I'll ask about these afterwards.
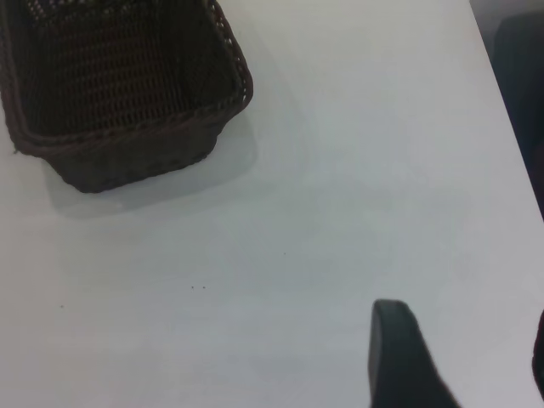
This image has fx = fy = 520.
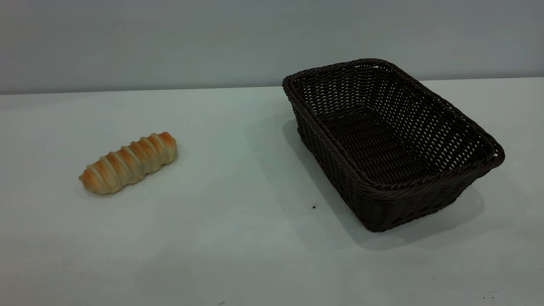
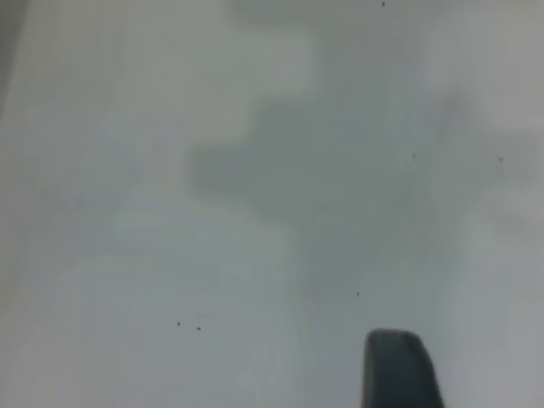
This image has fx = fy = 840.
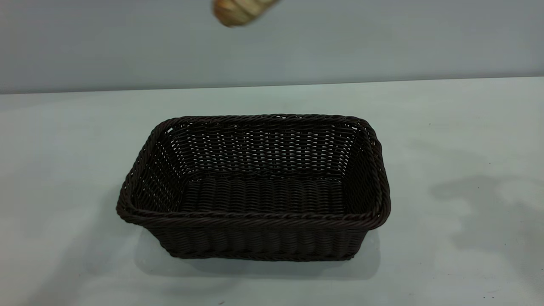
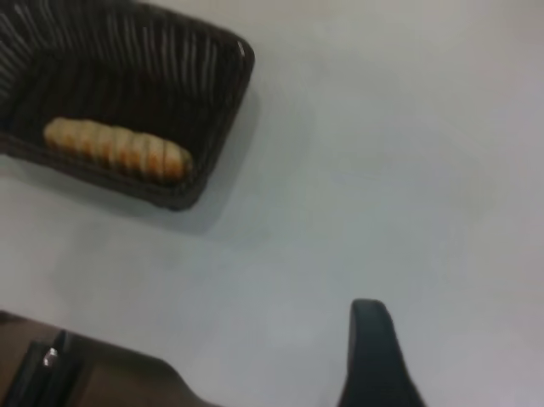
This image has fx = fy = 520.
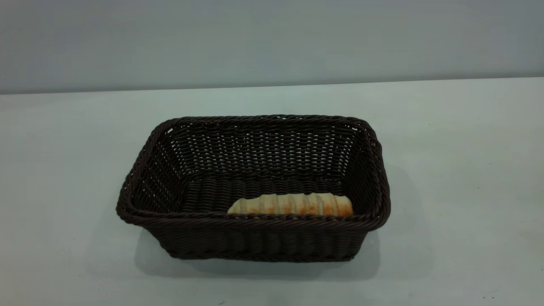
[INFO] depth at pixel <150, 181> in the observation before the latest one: 0.52 m
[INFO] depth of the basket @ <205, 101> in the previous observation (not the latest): 0.59 m
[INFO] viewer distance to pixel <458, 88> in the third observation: 0.39 m
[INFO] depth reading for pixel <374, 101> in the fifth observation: 0.60 m
